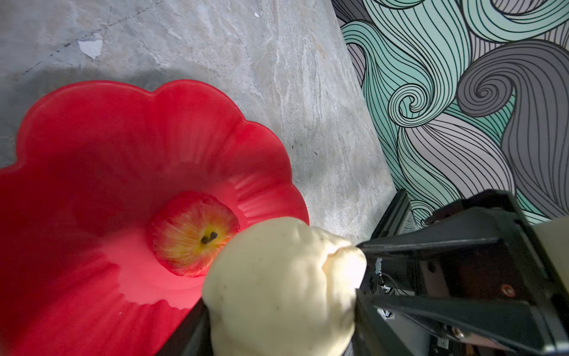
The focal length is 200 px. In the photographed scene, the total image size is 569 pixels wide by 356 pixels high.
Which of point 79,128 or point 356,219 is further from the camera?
point 356,219

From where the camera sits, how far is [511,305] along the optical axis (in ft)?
0.329

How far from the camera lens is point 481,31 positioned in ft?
1.430

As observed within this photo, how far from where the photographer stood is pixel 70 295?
13.2 cm

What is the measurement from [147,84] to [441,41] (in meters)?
0.633

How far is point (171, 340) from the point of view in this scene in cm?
6.4

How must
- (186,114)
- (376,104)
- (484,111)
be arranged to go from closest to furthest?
(186,114) < (484,111) < (376,104)

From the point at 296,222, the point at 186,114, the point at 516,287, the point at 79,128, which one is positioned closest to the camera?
the point at 296,222

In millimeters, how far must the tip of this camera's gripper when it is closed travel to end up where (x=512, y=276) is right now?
132

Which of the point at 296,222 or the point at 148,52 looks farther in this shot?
the point at 148,52

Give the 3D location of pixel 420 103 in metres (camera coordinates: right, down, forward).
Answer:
(0.387, -0.204, 0.547)

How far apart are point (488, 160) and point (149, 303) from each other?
741 millimetres

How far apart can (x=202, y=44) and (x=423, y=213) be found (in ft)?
2.413

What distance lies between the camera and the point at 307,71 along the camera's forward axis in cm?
40.0

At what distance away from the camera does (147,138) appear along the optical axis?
0.579ft

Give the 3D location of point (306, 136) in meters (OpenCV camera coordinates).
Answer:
(0.047, -0.079, 0.362)

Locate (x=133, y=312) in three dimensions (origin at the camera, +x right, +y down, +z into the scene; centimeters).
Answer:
(-12.2, 9.9, 16.4)

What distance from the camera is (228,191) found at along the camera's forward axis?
0.794ft

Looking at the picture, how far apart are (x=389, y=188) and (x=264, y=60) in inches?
18.15

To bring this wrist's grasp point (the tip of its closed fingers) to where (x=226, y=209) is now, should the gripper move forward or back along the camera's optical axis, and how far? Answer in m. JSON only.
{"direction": "forward", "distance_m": 0.072}

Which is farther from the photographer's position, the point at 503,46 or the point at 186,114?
the point at 503,46

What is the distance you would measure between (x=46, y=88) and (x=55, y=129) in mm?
69

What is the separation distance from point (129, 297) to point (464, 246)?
252mm

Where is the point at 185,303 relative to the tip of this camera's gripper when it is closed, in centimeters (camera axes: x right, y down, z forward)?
(-9.1, 5.8, 9.9)

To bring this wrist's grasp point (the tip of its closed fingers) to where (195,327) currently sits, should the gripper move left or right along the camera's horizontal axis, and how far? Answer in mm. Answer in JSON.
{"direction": "left", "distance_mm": 29}

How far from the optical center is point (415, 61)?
52.2 centimetres

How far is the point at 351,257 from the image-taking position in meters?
0.090
